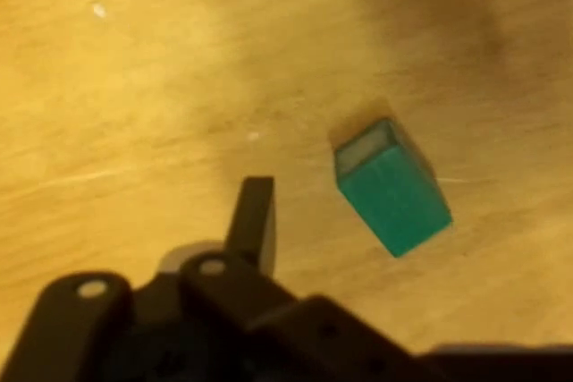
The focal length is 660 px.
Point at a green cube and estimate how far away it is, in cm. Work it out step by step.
Position in the image: (386, 182)
Opposite edges: (354, 138), (429, 238)
Size in the image = sqrt((429 - 354)^2 + (238 - 138)^2) = 125 px
Physical size: about 4.9 cm
Depth = focal length * physical size / size in the image = 660 * 4.9 / 125 = 25.9 cm
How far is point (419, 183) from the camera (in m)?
0.239
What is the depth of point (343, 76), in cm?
26.2
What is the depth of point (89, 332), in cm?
9.5
